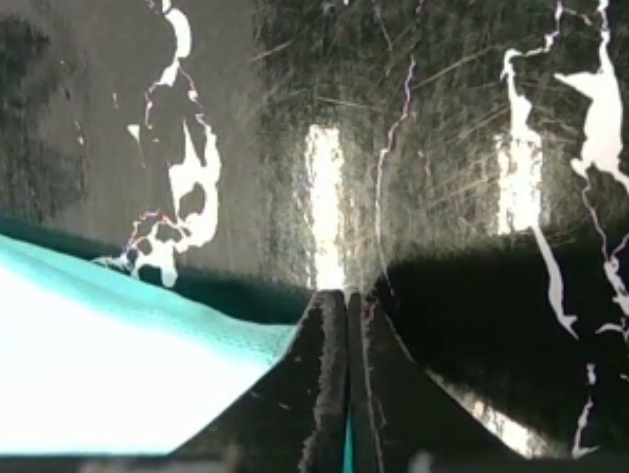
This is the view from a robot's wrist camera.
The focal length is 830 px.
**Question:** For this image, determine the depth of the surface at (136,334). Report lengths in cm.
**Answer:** The depth is 19.2cm.

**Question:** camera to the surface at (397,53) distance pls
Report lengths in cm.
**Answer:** I'd estimate 13.5cm.

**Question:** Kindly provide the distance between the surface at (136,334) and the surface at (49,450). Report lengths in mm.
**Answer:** It comes to 66mm.

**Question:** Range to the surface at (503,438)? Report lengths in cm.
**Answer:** Maybe 13.9cm.

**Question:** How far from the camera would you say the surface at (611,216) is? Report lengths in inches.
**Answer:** It's about 4.6in away.

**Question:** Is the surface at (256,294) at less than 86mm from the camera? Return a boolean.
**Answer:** False

